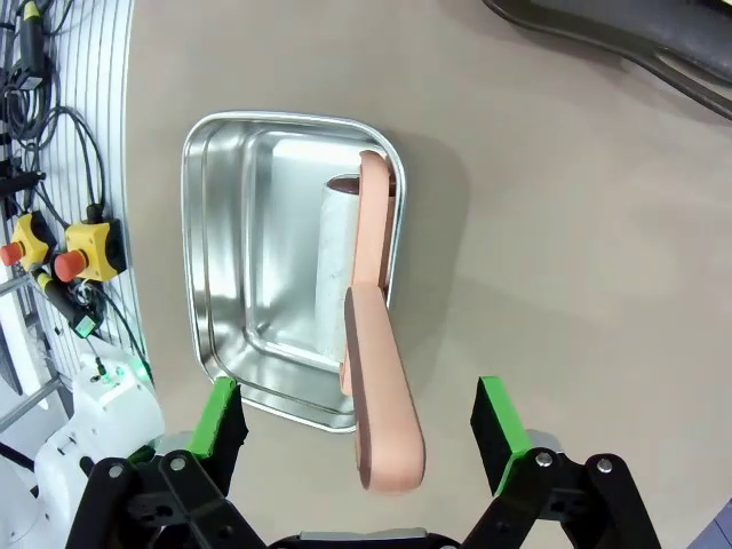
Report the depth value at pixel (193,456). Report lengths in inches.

Approximately 3.6in.

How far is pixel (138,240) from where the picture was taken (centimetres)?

Approximately 31.9cm.

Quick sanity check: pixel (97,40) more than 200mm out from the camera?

Yep.

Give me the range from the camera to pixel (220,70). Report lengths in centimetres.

Approximately 24.3cm.

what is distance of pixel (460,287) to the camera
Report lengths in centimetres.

Approximately 25.0cm.

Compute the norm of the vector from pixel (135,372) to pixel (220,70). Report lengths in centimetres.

Approximately 55.2cm.

